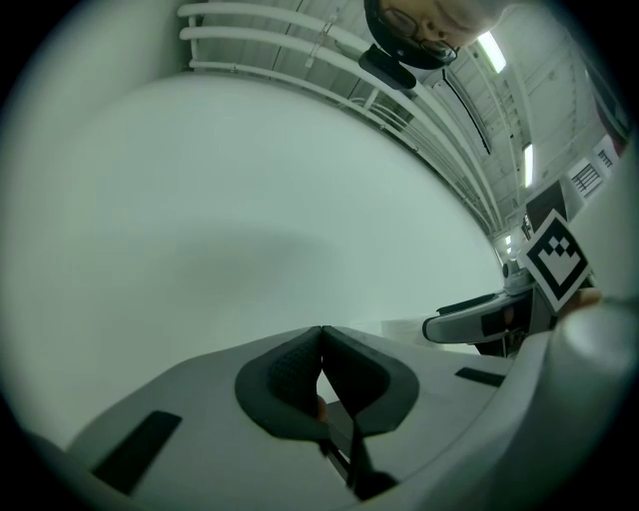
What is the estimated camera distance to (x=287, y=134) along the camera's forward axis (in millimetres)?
374

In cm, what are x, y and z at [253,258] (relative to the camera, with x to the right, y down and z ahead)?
(-8.7, 0.7, 18.8)

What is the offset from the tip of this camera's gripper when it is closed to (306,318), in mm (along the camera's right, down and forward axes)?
(-26, 31, 74)

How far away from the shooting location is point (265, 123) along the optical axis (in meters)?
0.360

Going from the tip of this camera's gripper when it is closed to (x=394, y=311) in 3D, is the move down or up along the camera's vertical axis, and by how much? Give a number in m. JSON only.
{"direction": "down", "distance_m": 0.055}

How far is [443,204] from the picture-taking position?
0.863 meters

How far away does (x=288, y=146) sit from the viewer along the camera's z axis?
1.120 ft

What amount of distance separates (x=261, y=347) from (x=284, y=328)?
4.24 inches

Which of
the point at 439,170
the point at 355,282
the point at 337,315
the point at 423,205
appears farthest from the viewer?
the point at 439,170

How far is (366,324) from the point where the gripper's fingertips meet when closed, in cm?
13.6

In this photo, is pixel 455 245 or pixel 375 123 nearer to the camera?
pixel 455 245

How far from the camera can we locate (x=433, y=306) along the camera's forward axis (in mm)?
314

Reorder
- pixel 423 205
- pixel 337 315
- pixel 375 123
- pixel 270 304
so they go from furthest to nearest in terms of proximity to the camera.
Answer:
pixel 375 123
pixel 423 205
pixel 337 315
pixel 270 304

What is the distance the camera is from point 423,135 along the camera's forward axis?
110.4 centimetres

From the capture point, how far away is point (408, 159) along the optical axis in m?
0.953

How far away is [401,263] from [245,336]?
33.0cm

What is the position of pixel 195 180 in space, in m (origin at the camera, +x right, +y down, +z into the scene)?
(-0.207, -0.123, 0.194)

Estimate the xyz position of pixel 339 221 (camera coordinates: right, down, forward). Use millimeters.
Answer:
(40, -64, 290)

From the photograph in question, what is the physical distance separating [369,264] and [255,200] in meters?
0.231

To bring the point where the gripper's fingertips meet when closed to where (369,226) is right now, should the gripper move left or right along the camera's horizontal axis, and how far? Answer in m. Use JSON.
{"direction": "right", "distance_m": 0.105}

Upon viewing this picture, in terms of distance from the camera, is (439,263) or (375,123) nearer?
(439,263)

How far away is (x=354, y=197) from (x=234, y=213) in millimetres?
273

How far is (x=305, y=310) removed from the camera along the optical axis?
0.617 feet

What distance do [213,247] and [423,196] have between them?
88.4cm

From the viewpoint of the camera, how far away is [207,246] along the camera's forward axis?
168mm

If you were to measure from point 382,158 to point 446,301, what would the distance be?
2.214ft
